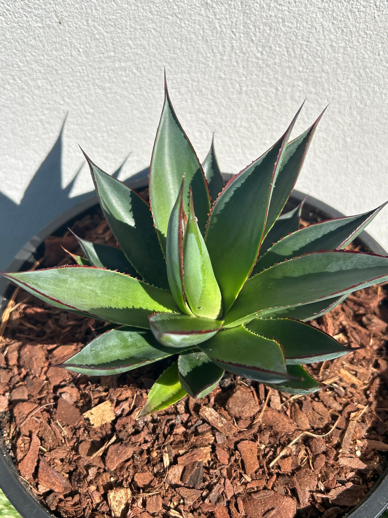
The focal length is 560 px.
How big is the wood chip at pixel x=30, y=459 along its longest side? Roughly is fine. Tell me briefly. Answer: Around 4 centimetres, longest side.
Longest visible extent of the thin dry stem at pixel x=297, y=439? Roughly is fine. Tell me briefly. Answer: It comes to about 8 centimetres.
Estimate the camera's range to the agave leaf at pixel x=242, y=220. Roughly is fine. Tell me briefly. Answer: It's roughly 47 centimetres from the lens.
